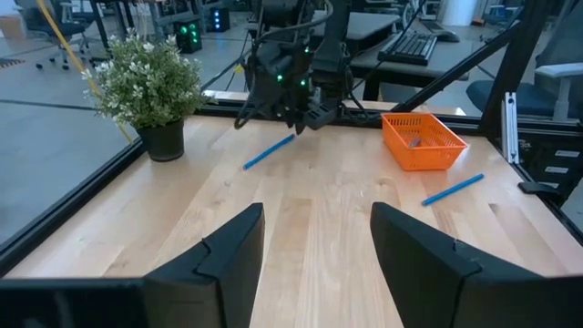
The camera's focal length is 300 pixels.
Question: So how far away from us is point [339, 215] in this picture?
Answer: 17.5 inches

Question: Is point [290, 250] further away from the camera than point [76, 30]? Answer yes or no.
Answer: No

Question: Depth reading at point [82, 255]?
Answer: 14.7 inches

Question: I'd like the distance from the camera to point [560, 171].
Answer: 26.5 inches

